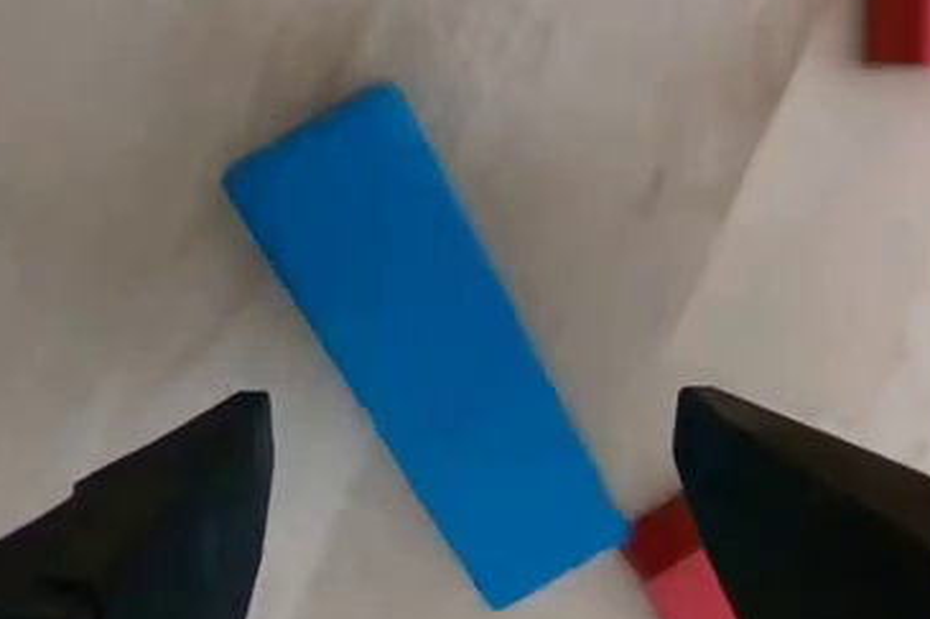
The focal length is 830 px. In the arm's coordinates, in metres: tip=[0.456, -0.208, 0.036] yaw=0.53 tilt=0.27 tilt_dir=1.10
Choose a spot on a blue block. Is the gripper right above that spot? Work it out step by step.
Blue block: pixel (424, 342)
Spot straight below the gripper: (434, 368)
Error right in the picture ≈ -0.002 m
Error up in the picture ≈ 0.005 m
Picture right, in the arm's axes = (cos(yaw), sin(yaw)) = (cos(0.53), sin(0.53)) = (0.863, 0.506)
Picture up, in the arm's axes = (-sin(yaw), cos(yaw)) = (-0.506, 0.863)
Move = error right · picture right + error up · picture up = -0.002 · (0.863, 0.506) + 0.005 · (-0.506, 0.863) = (-0.004, 0.003) m
New position = tip + move = (0.456, -0.208) + (-0.004, 0.003) = (0.452, -0.205) m
Distance to move = √((-0.004)² + 0.003²) = 0.005 m
Lined up (within 0.02 m)? 0.005 < 0.02, so yes
